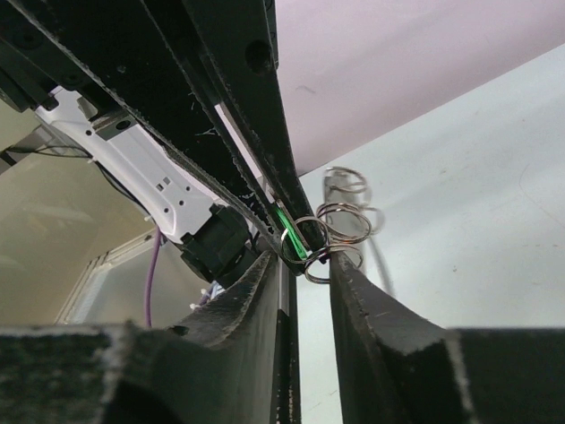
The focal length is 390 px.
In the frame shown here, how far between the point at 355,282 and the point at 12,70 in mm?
376

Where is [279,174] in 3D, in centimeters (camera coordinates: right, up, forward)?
(-0.1, 1.2, 12.0)

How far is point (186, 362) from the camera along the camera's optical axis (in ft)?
0.147

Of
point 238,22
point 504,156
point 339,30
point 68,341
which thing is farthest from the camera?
point 339,30

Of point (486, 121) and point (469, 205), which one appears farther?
point (486, 121)

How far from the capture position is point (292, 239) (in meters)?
0.132

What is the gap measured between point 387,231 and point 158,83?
44.1 centimetres

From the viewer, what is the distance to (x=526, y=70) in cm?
58.0

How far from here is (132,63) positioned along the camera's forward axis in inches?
3.54

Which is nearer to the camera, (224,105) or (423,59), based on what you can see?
(224,105)

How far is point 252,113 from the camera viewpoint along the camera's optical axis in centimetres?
10.9

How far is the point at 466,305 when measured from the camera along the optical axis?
1.205ft

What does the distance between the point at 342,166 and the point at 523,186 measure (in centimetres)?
30.6

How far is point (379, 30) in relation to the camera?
0.638 meters

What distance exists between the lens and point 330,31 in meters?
0.642

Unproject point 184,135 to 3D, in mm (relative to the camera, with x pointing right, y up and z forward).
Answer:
(-26, 21, 107)

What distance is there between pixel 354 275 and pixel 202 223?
0.367 meters

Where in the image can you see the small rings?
(343, 222)
